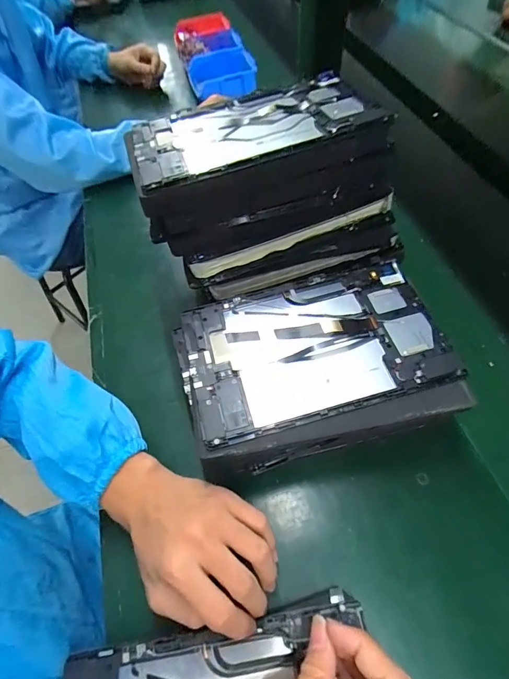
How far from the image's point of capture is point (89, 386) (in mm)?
397

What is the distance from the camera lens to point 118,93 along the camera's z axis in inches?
39.28

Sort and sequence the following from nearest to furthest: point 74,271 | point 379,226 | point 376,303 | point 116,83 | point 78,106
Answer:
point 376,303
point 379,226
point 116,83
point 78,106
point 74,271

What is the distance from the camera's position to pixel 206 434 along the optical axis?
1.062 ft

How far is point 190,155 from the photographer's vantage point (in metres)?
0.384

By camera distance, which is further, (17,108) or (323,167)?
(17,108)

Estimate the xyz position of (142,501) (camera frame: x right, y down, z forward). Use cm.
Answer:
(-9.8, 14.2, 33.1)

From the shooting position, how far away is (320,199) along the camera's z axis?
393 millimetres

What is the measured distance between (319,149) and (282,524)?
14.18 inches

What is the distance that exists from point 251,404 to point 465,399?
0.606ft

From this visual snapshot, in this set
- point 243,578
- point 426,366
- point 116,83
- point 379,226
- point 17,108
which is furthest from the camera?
point 116,83

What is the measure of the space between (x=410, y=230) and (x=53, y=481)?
0.498 meters

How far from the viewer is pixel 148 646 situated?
0.993ft

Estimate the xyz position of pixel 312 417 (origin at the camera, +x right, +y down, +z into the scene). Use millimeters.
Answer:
(50, 68, 328)

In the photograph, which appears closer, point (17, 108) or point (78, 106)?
point (17, 108)

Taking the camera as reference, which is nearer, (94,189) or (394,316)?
(394,316)

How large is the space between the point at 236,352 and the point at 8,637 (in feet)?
0.915

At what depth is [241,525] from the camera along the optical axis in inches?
11.88

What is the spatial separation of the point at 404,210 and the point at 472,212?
121mm

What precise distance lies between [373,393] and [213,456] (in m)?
0.150

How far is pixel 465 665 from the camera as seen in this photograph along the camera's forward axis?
304 millimetres

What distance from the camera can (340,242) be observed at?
0.445 metres

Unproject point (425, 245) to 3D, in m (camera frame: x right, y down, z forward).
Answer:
(0.238, -0.131, 0.526)
